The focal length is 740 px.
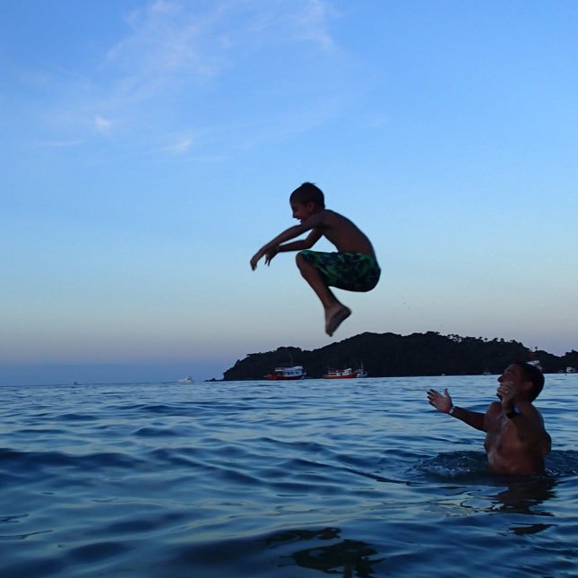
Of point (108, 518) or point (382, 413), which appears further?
point (382, 413)

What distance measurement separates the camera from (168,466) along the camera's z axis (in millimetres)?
9451

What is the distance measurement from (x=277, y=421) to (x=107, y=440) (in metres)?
4.85

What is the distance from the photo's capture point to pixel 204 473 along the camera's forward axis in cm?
892

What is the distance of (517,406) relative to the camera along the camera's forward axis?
9403mm

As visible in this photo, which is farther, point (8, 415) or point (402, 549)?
point (8, 415)

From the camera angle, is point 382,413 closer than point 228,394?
Yes

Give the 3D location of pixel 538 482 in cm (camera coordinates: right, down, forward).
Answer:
(297, 231, 854)

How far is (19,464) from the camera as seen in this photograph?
9437 millimetres

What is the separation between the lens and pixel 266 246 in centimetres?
694

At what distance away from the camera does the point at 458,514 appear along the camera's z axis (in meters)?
6.75

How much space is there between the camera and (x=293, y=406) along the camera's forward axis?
2146 centimetres

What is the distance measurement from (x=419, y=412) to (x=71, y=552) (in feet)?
46.4

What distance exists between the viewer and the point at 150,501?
23.8 ft

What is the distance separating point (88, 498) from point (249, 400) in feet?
57.5

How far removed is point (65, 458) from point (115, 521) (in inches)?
153

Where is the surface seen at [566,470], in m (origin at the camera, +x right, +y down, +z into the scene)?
(3.68, 2.42, 9.45)

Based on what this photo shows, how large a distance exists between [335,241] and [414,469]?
3926 millimetres

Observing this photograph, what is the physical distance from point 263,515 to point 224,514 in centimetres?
35

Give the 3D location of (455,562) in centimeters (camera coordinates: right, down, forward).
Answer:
(120, 197, 518)

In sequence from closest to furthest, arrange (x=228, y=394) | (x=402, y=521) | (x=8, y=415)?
1. (x=402, y=521)
2. (x=8, y=415)
3. (x=228, y=394)

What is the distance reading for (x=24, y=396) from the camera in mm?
30989

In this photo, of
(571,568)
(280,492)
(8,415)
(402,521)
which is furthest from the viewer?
(8,415)
